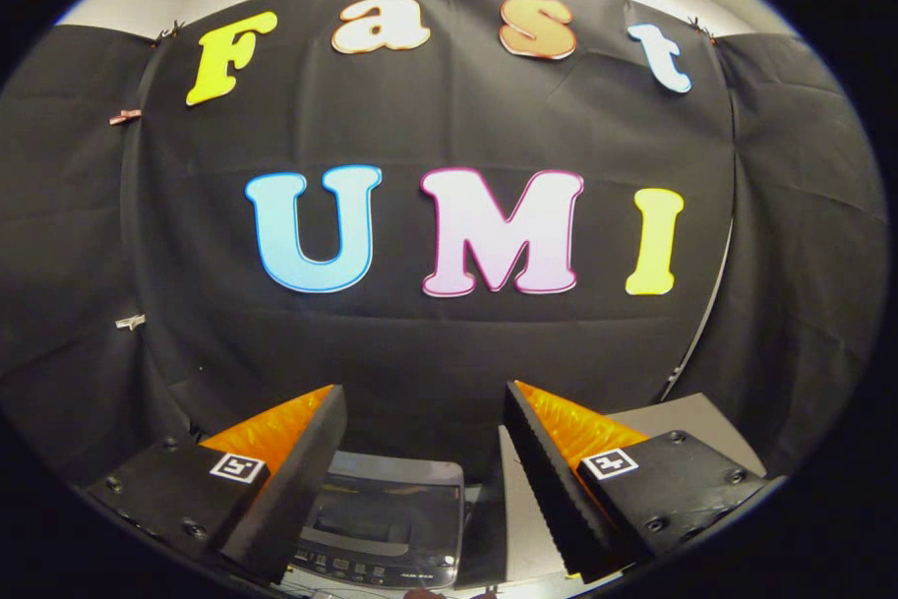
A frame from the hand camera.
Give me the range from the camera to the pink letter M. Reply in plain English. Relative to the camera, the pink letter M sits at a depth of 686mm.
